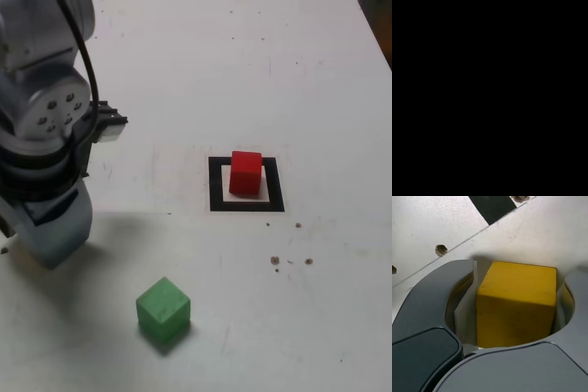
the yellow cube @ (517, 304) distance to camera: 4 inches
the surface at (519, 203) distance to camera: 5 inches
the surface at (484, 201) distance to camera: 5 inches
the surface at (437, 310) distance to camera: 3 inches
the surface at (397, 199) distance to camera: 5 inches
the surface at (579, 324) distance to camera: 3 inches
